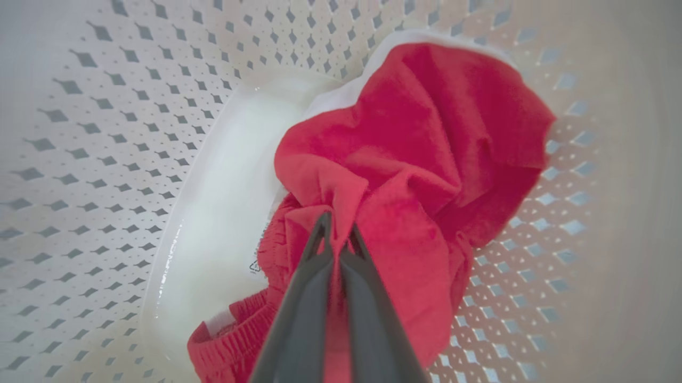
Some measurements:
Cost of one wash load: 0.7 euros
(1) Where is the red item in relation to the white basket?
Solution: The red item is inside the white basket.
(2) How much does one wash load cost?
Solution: One wash load costs 0.7 euros.
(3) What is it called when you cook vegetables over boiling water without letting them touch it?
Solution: Steaming
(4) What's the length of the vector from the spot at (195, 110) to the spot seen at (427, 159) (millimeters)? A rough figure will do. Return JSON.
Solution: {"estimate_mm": 157}
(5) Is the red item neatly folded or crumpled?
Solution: It is crumpled.
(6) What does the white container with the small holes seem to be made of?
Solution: It seems to be made of plastic.
